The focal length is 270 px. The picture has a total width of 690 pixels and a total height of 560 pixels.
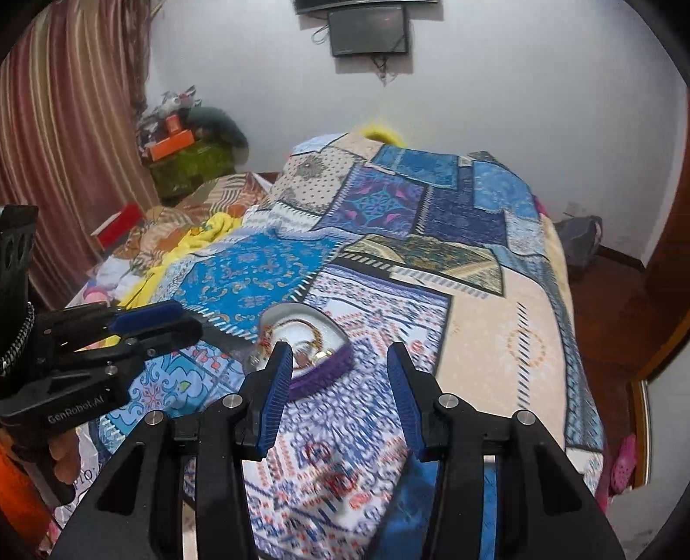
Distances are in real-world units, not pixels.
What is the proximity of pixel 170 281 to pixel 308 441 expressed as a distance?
36.9cm

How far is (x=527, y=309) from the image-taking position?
30.1 centimetres

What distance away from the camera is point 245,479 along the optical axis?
0.541 feet

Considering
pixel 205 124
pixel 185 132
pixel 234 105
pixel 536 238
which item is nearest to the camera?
pixel 536 238

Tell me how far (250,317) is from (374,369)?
161 mm

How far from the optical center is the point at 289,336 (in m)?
0.260

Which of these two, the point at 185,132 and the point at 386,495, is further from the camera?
the point at 185,132

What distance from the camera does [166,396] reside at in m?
0.225

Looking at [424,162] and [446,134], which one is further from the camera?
[446,134]

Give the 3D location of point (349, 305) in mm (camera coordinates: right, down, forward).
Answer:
(5, 29, 311)

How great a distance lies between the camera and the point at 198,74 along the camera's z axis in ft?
4.196

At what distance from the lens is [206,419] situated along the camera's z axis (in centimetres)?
6.5

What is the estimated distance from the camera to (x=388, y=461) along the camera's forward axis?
17.8 centimetres

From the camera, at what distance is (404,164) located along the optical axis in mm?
745

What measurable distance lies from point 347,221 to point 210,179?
1.403m

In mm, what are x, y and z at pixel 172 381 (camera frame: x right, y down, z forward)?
(-189, 112, 236)

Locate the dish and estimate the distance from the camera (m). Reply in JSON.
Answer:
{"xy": [300, 340], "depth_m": 0.255}

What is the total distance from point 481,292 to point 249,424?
0.334 meters
